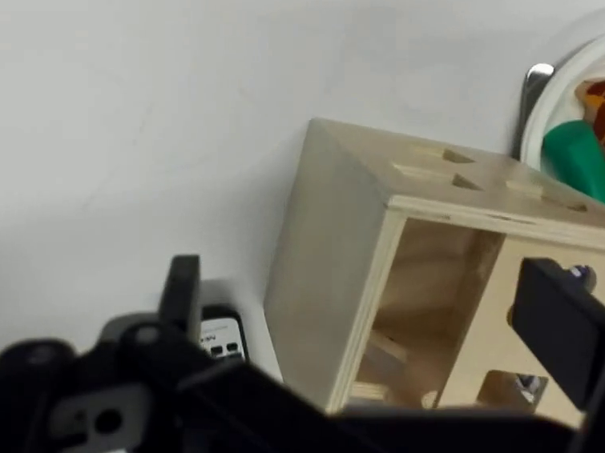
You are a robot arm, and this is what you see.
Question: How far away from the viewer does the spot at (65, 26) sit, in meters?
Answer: 0.321 meters

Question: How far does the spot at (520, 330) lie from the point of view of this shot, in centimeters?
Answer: 16.4 centimeters

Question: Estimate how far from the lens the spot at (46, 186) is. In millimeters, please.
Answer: 350 millimeters

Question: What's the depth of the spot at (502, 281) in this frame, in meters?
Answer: 0.298 meters

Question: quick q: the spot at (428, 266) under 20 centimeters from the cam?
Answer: No

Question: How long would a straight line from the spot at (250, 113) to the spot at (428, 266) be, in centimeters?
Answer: 16.4 centimeters

